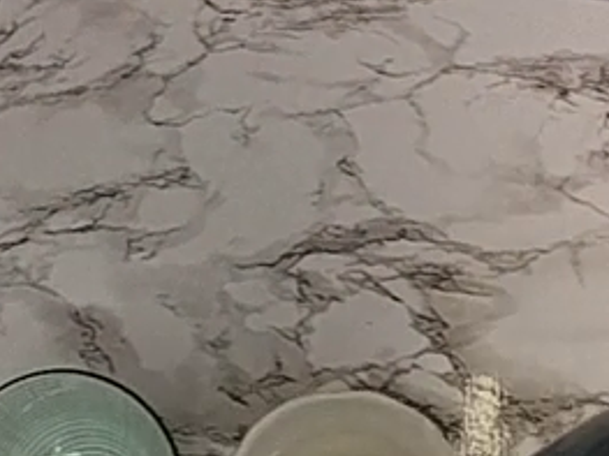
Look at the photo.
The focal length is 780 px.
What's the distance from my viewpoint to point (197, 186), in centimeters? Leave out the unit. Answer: 42.3
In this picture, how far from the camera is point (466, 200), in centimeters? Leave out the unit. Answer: 40.9
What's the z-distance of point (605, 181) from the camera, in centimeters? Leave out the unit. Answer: 41.1
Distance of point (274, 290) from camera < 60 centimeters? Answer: yes
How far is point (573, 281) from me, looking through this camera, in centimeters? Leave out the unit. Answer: 38.4
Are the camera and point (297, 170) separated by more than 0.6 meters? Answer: no
